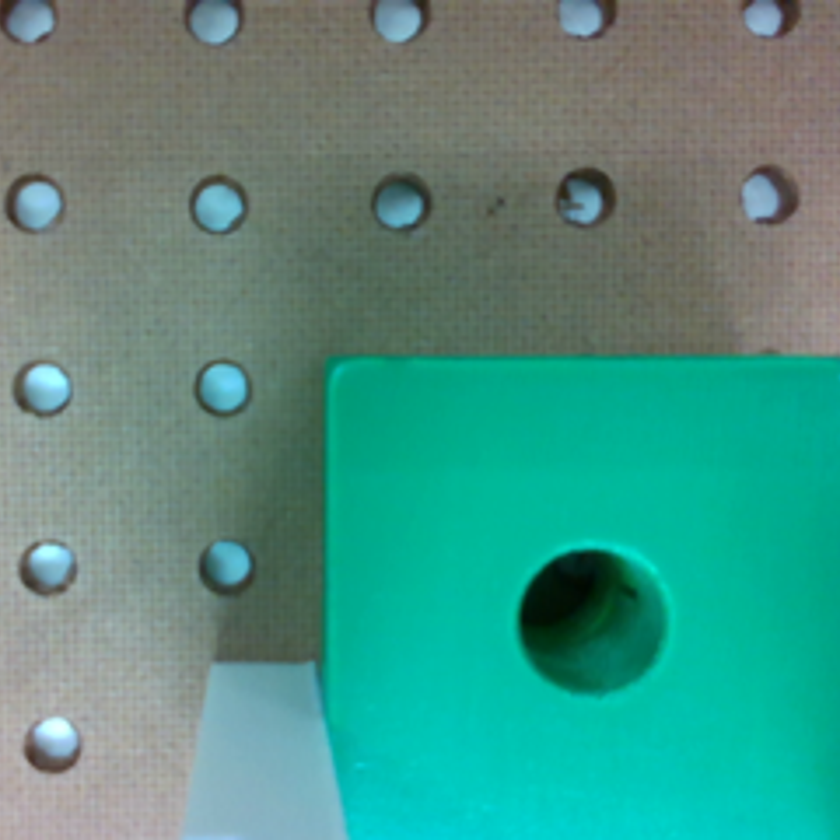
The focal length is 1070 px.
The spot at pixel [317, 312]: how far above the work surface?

0.0 cm

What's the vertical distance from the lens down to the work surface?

15.0 cm

